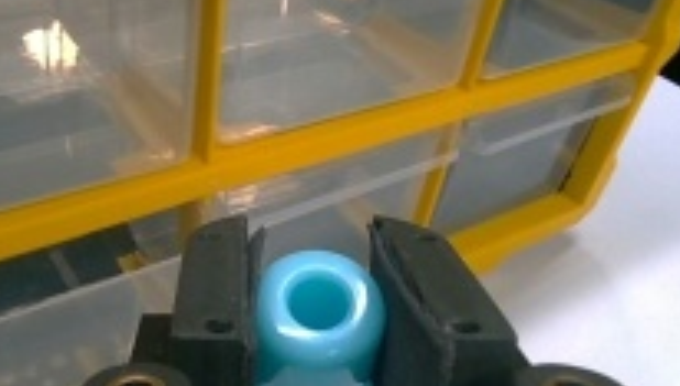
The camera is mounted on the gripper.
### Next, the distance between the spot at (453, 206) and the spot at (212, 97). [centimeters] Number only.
17.6

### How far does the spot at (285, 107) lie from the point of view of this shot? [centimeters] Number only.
24.9

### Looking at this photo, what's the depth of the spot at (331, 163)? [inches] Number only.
10.6

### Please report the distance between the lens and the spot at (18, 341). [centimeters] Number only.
20.4

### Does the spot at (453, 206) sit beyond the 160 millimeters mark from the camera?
Yes

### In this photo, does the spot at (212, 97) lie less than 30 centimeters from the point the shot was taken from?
Yes

